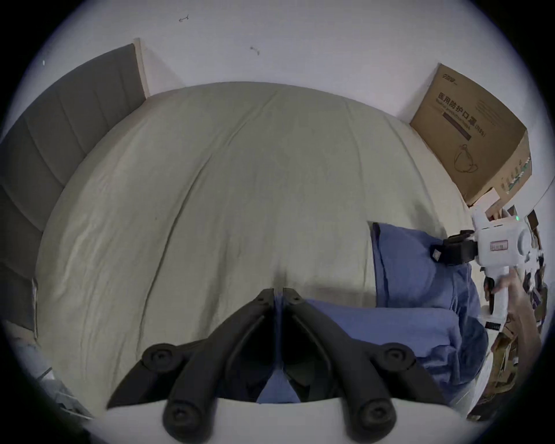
Prompt: Depth estimate for the surface at (410, 171), please. Use centimetres. Leave out the unit.
Response: 34.0

Prompt: Depth estimate for the surface at (216, 305), please. Use centimetres. Leave out the unit.
Response: 15.4

Prompt: Depth estimate for the surface at (293, 255), please. Use centimetres. Leave out the unit.
Response: 19.3

Prompt: Depth estimate for the surface at (353, 138), please. Use centimetres. Leave out the unit.
Response: 36.2

Prompt: Depth estimate for the surface at (171, 196), please. Use centimetres. Leave out the unit.
Response: 21.4

Prompt: Depth estimate for the surface at (373, 173), please. Use centimetres. Leave out the unit.
Response: 29.6

Prompt: What depth would a depth sensor at the camera report for the surface at (259, 126)? Use centimetres. Leave out the unit.
Response: 33.1

